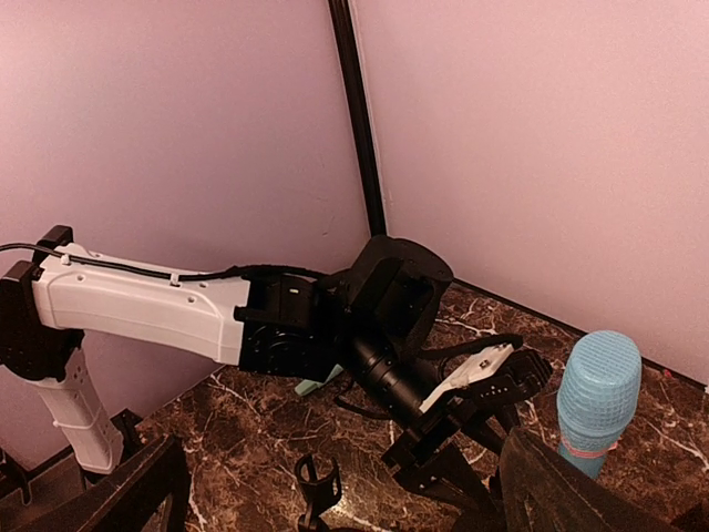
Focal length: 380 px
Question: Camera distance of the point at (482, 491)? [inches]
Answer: 9.5 in or so.

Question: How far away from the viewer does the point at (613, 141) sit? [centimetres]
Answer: I'd estimate 44.5 cm.

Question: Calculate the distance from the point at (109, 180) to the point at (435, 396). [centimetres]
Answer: roughly 56.5 cm

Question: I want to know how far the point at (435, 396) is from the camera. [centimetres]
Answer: The camera is 25.9 cm from the point at (435, 396).

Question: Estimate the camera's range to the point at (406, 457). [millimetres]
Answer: Roughly 261 mm.

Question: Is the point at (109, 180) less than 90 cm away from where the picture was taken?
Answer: yes

